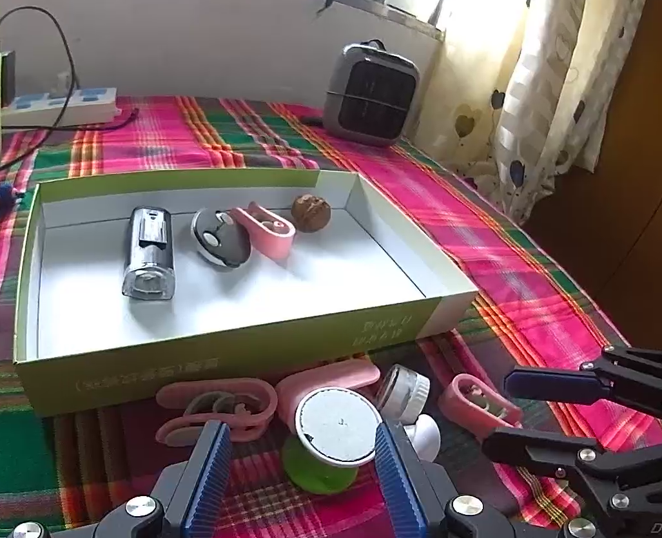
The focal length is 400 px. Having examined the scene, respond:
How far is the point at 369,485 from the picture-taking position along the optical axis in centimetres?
14.9

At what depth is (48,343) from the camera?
148 millimetres

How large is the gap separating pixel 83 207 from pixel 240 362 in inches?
6.11

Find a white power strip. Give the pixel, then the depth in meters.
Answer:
[58,105], 0.335 meters

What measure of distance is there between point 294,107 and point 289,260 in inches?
16.40

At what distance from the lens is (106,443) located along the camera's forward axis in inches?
5.01

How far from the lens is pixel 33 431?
11.7 cm

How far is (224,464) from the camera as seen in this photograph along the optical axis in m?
0.098

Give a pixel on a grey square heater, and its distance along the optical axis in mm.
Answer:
(370, 94), 480 mm

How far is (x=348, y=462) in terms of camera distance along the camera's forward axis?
124mm

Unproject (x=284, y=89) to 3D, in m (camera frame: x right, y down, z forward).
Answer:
(-0.077, -0.326, 0.660)

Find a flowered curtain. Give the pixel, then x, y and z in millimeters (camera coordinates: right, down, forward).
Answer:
(548,51), at (373, -387, 536)

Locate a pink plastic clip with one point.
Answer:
[266, 228]

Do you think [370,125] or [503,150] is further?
[503,150]

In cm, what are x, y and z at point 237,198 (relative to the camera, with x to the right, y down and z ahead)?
(-6.6, -5.2, 27.7)

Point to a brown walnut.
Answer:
(310, 212)

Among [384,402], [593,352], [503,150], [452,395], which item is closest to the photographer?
[384,402]

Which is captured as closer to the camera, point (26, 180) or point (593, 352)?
point (26, 180)

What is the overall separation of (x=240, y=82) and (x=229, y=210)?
443 millimetres

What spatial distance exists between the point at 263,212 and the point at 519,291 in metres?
0.231

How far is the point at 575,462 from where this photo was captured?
122 millimetres

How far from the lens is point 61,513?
98 millimetres
